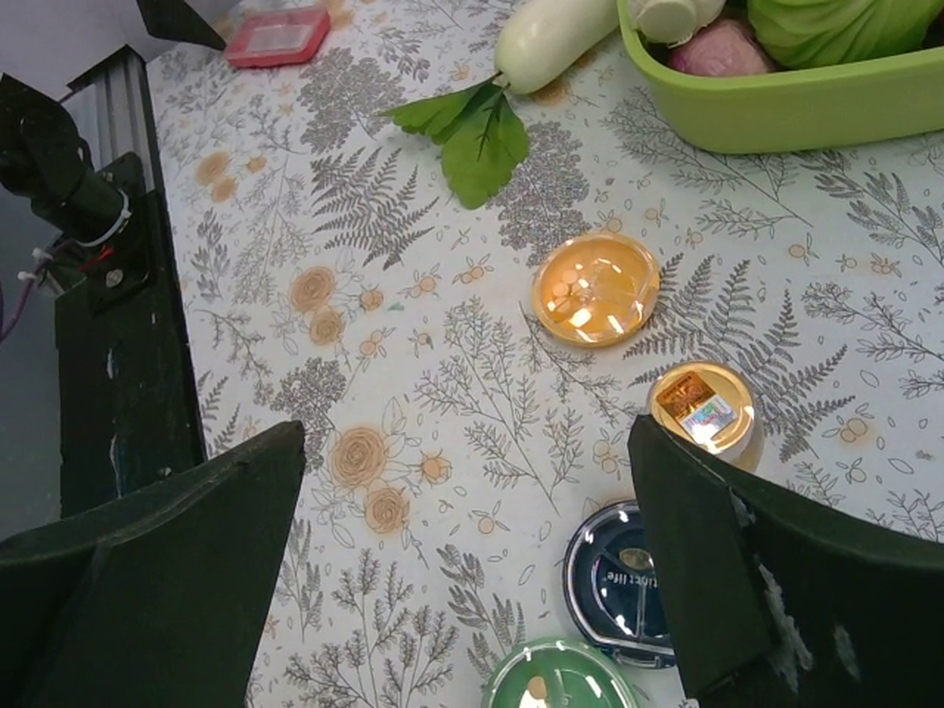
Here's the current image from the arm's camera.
How far does the container at (879, 99) sit to either side of the jaws? -> 8.2in to the right
20in forward along the gripper axis — would that still leave it short of the container at (879, 99)? -> no
